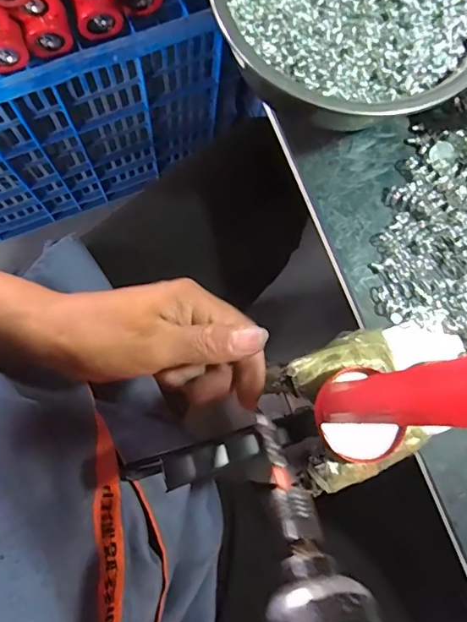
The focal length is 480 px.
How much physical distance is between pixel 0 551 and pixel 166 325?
0.416 feet

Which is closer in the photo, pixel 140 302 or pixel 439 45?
pixel 140 302

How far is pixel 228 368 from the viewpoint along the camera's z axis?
0.907ft

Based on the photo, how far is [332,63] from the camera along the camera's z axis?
0.32m

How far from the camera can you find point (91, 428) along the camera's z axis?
0.31 meters

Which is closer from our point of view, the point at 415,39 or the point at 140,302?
the point at 140,302

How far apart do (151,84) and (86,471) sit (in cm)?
55.6

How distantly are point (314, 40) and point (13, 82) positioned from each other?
1.298 ft

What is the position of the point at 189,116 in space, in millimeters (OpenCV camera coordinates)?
(-76, -331, 787)

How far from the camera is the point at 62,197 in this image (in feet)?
2.82

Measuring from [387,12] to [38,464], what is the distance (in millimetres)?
368

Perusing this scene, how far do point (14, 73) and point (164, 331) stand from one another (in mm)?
474

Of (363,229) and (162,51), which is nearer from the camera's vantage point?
(363,229)

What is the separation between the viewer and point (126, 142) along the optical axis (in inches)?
30.53

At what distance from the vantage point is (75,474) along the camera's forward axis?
0.910 feet

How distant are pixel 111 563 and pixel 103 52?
1.765 feet

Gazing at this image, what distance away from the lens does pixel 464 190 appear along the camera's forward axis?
34.0 cm

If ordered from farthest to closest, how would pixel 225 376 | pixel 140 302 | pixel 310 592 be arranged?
pixel 225 376 → pixel 140 302 → pixel 310 592

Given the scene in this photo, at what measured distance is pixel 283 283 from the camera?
1000 millimetres

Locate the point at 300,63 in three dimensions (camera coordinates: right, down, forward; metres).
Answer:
(0.044, -0.165, 0.313)

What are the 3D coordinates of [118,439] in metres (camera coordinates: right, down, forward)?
(-0.093, 0.102, 0.380)

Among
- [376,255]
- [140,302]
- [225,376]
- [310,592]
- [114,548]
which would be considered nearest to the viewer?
[310,592]

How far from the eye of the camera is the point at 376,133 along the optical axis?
364 mm
